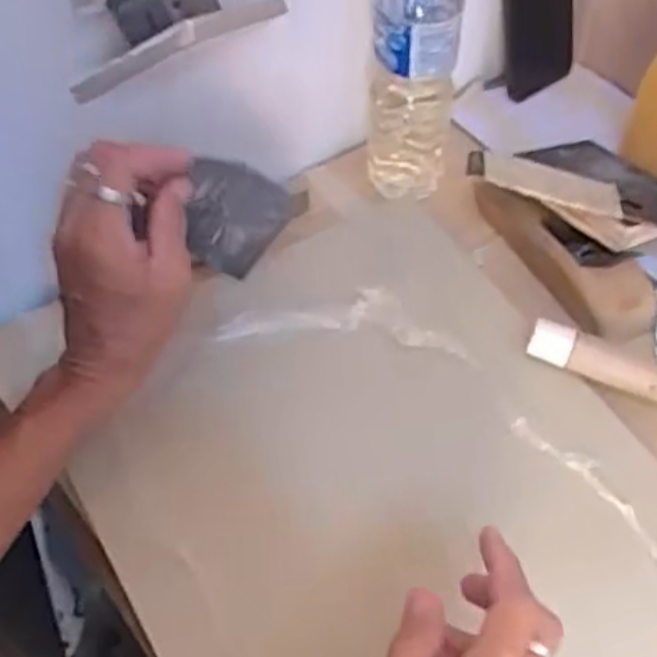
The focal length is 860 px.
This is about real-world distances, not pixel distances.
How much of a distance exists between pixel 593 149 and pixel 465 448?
0.319 meters

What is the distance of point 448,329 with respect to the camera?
0.592 meters

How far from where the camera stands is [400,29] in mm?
616

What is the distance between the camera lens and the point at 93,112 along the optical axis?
57.8 centimetres

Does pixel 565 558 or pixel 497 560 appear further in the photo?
pixel 565 558

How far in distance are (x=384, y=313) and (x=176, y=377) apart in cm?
14.7

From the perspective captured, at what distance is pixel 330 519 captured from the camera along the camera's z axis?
0.554 meters

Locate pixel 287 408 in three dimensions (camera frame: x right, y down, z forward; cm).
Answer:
(-2.6, 5.4, 57.9)

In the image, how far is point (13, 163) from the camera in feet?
2.003

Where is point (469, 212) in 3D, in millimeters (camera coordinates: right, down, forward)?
(120, -98, 722)

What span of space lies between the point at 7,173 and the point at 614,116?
560 millimetres

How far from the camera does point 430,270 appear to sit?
629 millimetres

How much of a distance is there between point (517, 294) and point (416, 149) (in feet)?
0.474

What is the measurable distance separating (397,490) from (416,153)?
0.283 meters

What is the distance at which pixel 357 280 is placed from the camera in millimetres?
621

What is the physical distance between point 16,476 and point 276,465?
0.158m

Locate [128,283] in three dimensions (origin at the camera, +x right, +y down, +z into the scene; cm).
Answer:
(-10.5, -2.4, 47.1)

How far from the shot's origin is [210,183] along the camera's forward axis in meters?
0.572

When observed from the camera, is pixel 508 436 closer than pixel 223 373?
Yes

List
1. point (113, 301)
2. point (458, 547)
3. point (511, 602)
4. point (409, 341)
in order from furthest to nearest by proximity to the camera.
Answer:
point (409, 341) → point (458, 547) → point (113, 301) → point (511, 602)

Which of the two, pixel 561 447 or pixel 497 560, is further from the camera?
pixel 561 447

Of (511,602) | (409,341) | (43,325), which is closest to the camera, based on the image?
(511,602)

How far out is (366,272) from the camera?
0.622m
